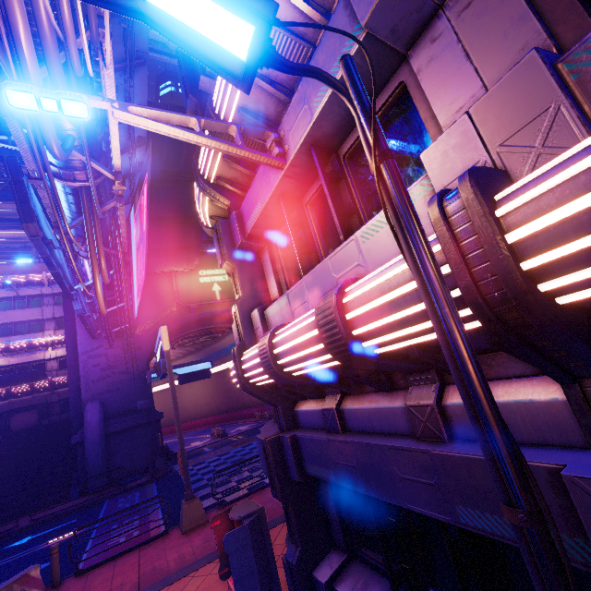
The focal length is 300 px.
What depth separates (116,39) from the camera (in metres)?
9.20

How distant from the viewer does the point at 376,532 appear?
3889 mm

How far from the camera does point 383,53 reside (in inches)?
124

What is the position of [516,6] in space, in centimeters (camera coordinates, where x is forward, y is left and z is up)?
(223, -167, 219)

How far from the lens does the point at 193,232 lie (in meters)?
21.7

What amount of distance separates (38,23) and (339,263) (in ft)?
16.5

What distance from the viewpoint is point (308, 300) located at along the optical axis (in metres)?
4.44

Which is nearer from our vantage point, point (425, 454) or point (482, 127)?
point (482, 127)

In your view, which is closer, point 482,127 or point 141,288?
point 482,127

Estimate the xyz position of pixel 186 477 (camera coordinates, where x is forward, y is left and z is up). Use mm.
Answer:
(10680, 3921, -6591)

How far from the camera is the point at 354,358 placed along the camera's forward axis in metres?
2.91

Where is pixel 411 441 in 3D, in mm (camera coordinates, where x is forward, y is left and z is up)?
(3209, -1259, -1589)

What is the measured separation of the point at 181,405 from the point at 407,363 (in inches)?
2163

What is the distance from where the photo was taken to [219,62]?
5.55 feet

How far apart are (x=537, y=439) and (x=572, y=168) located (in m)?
2.05

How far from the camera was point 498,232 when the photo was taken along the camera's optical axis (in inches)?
62.5

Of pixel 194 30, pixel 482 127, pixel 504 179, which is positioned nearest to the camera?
pixel 194 30

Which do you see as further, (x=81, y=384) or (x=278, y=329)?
(x=81, y=384)

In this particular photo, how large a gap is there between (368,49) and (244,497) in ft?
45.1

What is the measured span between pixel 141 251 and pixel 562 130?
19.0 meters

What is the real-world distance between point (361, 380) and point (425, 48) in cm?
354

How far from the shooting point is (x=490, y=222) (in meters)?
1.61

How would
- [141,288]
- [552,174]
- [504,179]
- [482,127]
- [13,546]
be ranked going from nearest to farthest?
1. [552,174]
2. [504,179]
3. [482,127]
4. [13,546]
5. [141,288]
